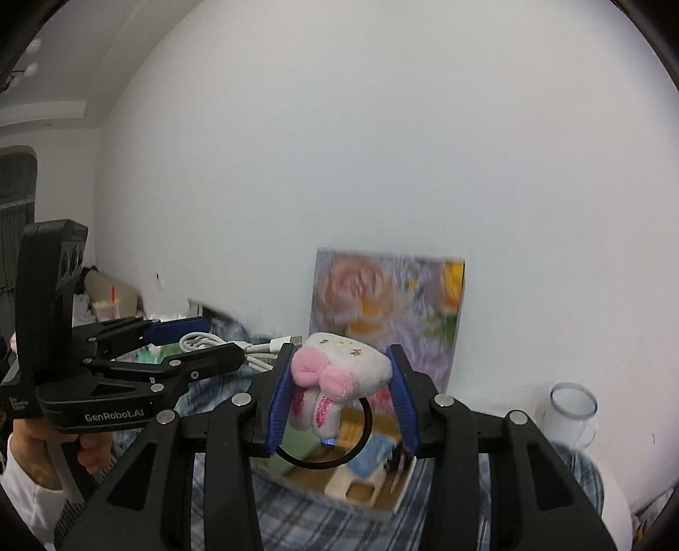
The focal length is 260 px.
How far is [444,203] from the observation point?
0.419m

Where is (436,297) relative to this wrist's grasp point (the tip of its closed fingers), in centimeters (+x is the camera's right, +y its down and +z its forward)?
(16.0, -1.1, 28.4)

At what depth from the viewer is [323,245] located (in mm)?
541

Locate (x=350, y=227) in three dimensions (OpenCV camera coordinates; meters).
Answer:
(0.023, -0.109, 0.508)

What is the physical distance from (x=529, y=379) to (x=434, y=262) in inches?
12.22

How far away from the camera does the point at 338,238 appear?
524 millimetres

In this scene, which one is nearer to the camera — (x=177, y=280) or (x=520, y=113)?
(x=520, y=113)

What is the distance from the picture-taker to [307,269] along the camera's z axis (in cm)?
56.9

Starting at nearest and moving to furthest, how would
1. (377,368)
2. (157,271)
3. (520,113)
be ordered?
(377,368)
(520,113)
(157,271)

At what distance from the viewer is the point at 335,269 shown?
1.696ft

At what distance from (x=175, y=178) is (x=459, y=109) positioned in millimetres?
936

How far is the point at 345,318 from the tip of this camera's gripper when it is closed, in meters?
0.373

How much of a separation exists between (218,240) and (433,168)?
0.601 metres

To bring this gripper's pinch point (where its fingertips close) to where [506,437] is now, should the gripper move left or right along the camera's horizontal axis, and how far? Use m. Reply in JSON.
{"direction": "right", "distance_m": 0.047}

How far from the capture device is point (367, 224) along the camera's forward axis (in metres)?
0.492

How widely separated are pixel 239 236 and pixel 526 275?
0.669 m

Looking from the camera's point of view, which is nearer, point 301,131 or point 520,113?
point 520,113

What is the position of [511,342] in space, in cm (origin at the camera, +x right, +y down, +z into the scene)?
(31.8, 11.1, 39.6)

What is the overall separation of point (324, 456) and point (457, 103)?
0.652 meters

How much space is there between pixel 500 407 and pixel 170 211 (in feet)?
3.880

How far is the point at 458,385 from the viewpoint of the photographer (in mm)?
452

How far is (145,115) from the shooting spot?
2.980 feet

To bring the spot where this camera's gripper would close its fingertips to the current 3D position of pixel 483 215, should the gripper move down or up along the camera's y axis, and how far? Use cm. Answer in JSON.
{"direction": "up", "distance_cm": 15.1}

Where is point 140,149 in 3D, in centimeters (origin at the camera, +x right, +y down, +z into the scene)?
(-105.3, -70.5, 94.7)

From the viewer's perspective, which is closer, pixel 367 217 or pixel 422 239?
pixel 422 239

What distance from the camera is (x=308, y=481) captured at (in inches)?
11.28

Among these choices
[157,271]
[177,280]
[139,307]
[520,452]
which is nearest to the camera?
[520,452]
